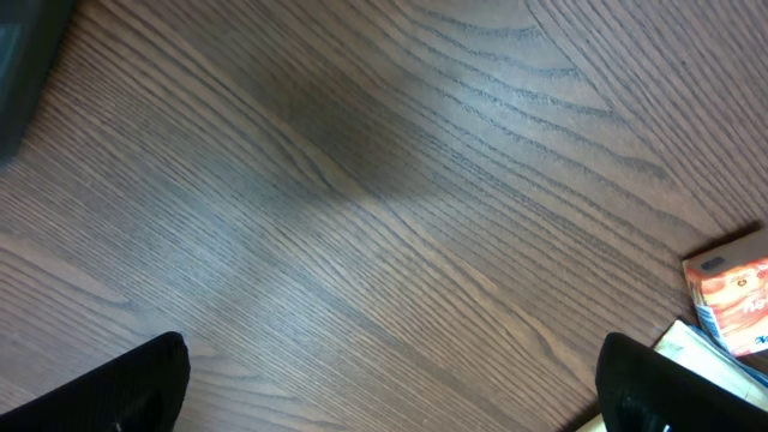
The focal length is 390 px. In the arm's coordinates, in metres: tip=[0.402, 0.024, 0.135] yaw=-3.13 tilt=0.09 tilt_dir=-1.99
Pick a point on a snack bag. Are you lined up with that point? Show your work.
Snack bag: at (726, 274)
Spot straight below the gripper: (376, 185)
Error right in the picture: about 0.212 m
Error up in the picture: about -0.050 m
Picture right, in the arm's axes = (cos(yaw), sin(yaw)) = (cos(-3.13), sin(-3.13)) = (-1.000, -0.012)
Picture up, in the arm's axes = (-sin(yaw), cos(yaw)) = (0.012, -1.000)
Move = error right * picture right + error up * picture up = 0.212 * (-1.000, -0.012) + (-0.050) * (0.012, -1.000) = (-0.213, 0.047) m
Goal = tip + move = (0.402, 0.024) + (-0.213, 0.047) = (0.189, 0.071) m
Length of the move = sqrt((-0.213)^2 + 0.047^2) = 0.218 m
Lined up (within 0.02 m)? 0.218 >= 0.02, so no
